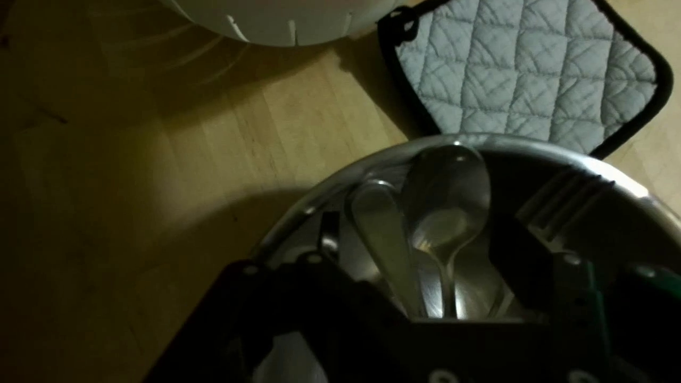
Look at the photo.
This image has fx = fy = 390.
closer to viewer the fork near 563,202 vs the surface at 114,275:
the fork near 563,202
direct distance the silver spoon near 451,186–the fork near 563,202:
5 cm
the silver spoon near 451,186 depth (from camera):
16 cm
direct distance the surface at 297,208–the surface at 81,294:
18 cm
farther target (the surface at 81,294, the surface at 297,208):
the surface at 81,294
